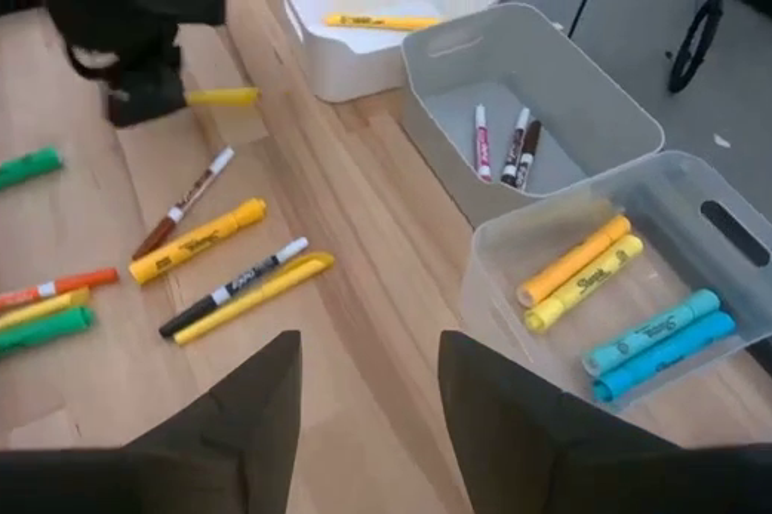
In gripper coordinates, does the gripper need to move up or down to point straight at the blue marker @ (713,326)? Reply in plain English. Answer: For pointing at the blue marker @ (713,326), the required vertical shift in the tool frame is down.
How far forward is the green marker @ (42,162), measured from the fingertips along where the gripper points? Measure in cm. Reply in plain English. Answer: Along the tool axis, the green marker @ (42,162) sits beyond the tool tip by 34.5 cm.
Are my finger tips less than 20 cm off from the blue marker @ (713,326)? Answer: No.
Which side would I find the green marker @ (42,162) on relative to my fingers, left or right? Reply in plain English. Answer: Relative to the end effector, the green marker @ (42,162) falls on the left.
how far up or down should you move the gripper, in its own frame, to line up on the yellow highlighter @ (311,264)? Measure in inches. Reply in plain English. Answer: For the arm to point straight at the yellow highlighter @ (311,264), its up/down shift in the end effector's frame is 3.0 in down.
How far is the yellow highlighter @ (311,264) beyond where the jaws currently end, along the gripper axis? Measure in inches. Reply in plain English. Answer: Moving straight along its axis, the tool tip reaches the level of the yellow highlighter @ (311,264) after 10.6 in.
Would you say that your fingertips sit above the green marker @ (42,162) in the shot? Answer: No.
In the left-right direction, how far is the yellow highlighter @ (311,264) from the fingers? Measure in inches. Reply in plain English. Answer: The left-right offset of the yellow highlighter @ (311,264) with respect to the end effector is 1.0 in to the left.
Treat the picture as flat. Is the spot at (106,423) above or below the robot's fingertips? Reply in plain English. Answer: The spot at (106,423) appears below the robot's fingertips in the picture.
